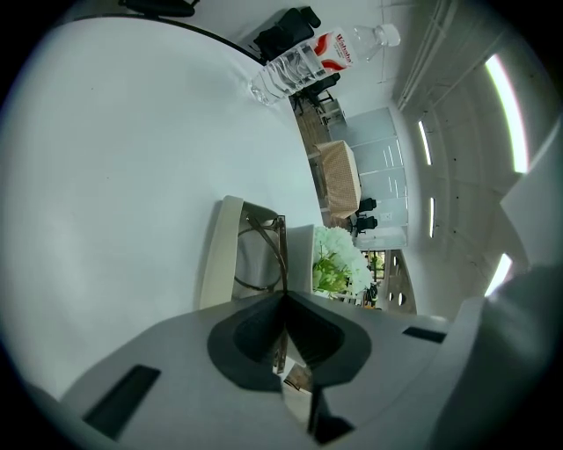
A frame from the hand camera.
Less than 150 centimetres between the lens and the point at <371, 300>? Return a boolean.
false
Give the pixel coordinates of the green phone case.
not found
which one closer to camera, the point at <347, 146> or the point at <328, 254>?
point at <328, 254>
